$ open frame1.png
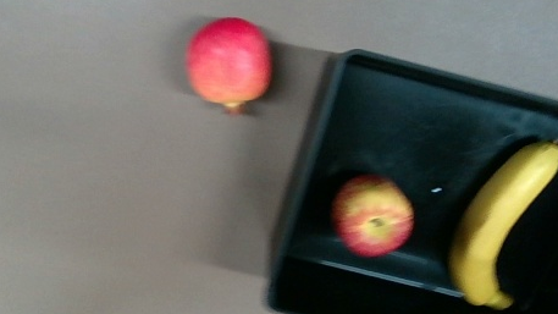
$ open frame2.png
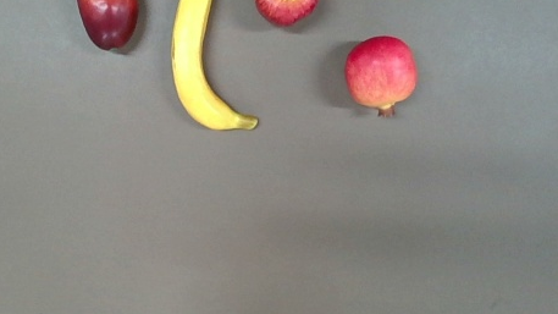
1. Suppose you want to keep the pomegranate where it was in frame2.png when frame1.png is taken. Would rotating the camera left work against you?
no
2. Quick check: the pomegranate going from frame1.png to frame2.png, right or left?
right
